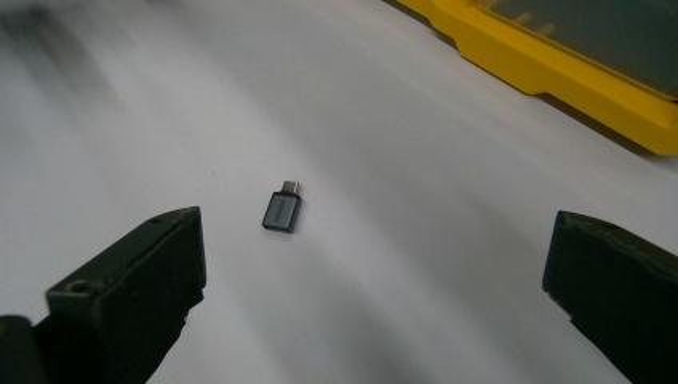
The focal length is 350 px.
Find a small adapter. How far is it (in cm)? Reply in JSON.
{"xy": [285, 200], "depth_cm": 17.0}
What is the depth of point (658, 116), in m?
0.154
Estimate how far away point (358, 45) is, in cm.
23.6
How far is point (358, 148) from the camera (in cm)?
19.2
